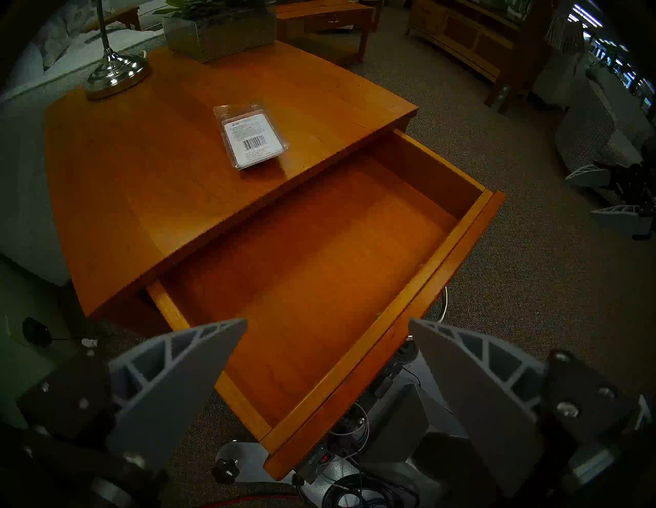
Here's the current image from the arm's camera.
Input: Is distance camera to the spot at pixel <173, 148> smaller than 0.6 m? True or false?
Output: true
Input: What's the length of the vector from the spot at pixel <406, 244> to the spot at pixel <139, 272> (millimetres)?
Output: about 355 mm
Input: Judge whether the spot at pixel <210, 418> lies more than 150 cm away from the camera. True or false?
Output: false
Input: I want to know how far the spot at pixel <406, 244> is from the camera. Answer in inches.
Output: about 15.5 in
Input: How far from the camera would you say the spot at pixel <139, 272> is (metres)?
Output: about 0.218 m
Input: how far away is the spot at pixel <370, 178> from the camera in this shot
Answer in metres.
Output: about 0.459 m
